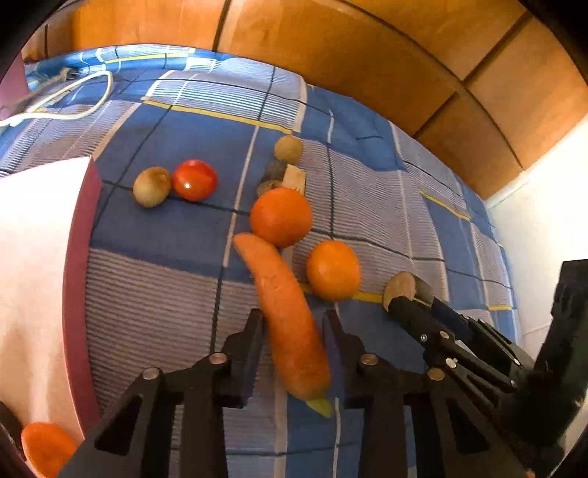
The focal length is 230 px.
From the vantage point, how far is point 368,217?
0.649 ft

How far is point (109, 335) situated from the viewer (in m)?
0.088

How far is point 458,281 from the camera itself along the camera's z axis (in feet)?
0.752

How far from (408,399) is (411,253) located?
170mm

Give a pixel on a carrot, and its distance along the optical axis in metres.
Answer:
[290, 320], 0.110 metres

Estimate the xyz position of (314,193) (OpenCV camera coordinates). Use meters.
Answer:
(0.019, -0.053, 0.186)

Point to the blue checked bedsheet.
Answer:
(165, 235)

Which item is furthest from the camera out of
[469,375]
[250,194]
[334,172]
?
[334,172]

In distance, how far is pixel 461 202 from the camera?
0.317 metres

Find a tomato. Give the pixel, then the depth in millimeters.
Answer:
(195, 180), 130 millimeters

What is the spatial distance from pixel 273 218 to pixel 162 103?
0.614ft

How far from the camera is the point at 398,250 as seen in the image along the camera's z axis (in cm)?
19.7

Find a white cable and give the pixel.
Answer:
[74, 96]

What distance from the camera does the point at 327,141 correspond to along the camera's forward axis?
220 mm

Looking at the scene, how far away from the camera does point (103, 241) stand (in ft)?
0.346

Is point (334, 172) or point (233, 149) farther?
point (334, 172)

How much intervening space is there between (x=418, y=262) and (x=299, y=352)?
162mm

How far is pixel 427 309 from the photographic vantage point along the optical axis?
0.487 ft

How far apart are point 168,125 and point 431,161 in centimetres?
38.6

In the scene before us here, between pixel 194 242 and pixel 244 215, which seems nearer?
pixel 194 242

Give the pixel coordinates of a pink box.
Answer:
[79,257]

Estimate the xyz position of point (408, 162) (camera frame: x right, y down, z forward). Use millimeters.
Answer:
(168, -135, 276)
